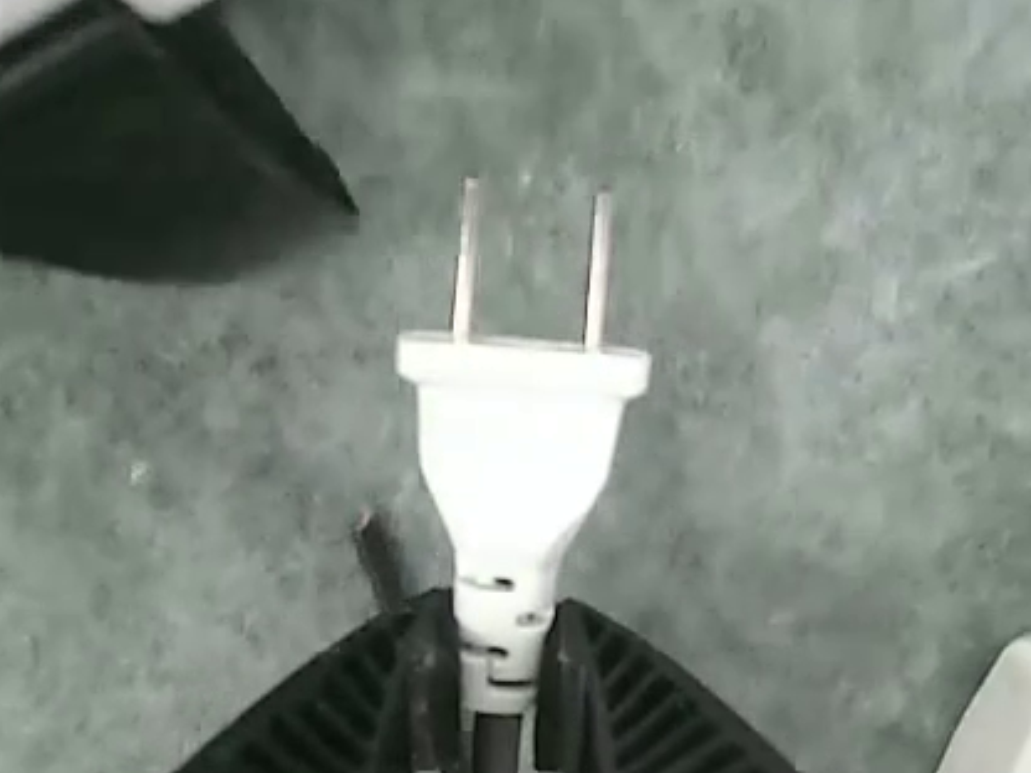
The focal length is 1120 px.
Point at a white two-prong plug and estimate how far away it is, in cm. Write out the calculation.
Location: (521, 414)
Opposite edges: (421, 461), (621, 422)
Size in pixels = sqrt((621 - 421)**2 + (461 - 422)**2) = 204 px
Actual size ~ 2.1 cm
Distance from the camera = focal length * actual size / size in pixels = 1120 * 2.1 / 204 = 11.5 cm
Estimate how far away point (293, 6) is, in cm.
14.6
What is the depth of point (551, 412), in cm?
11.3
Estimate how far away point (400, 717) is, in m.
0.11
